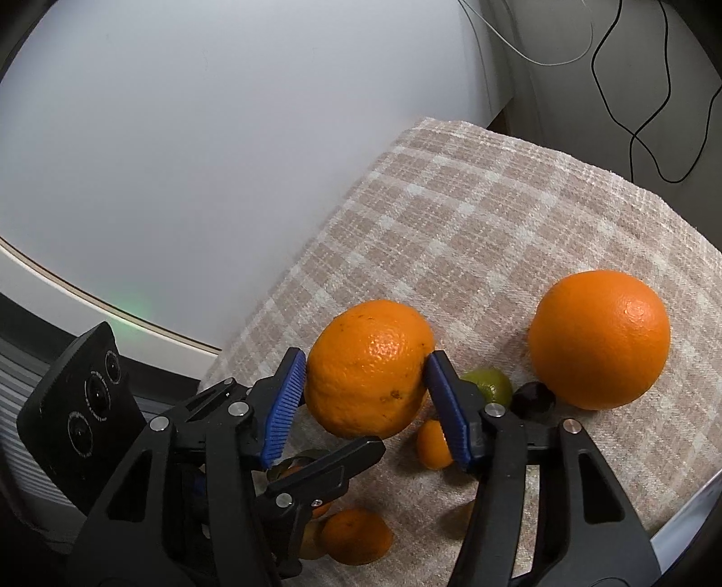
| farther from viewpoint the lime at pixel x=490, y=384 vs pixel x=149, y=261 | Pixel x=149, y=261. |
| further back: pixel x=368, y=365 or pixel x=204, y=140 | Pixel x=204, y=140. |
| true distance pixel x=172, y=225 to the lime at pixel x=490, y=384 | 0.24 m. |
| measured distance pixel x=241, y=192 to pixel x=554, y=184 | 0.25 m. |
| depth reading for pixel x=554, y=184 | 0.16 m. |
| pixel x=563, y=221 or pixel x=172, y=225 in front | Pixel x=563, y=221. |
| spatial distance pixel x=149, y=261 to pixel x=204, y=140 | 0.11 m. |
